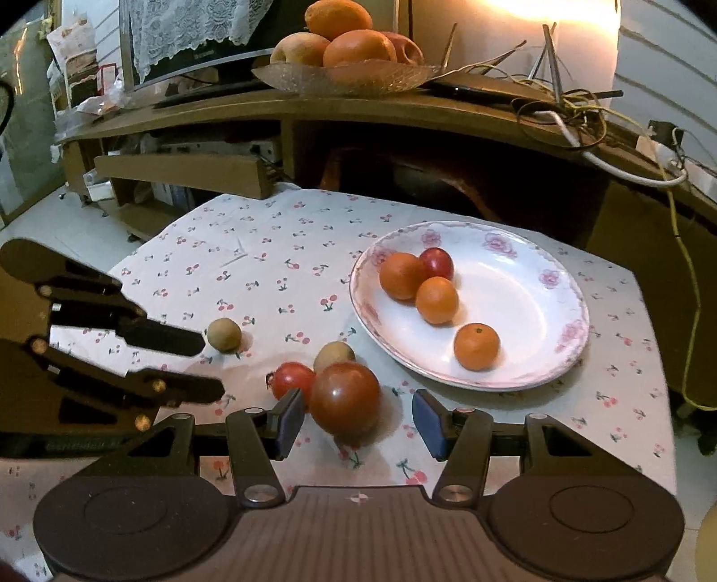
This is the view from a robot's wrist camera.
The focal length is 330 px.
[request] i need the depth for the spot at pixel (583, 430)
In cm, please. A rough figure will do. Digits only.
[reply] 17
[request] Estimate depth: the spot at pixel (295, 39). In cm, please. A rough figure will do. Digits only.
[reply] 29
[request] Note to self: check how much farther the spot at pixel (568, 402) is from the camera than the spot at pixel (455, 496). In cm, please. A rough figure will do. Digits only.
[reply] 13
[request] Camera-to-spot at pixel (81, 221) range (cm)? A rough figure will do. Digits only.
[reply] 103
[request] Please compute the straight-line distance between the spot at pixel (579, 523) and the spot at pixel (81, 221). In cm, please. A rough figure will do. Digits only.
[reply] 167
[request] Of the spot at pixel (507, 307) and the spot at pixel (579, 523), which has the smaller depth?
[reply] spot at pixel (579, 523)
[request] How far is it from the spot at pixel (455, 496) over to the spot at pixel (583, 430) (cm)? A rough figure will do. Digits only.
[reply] 17
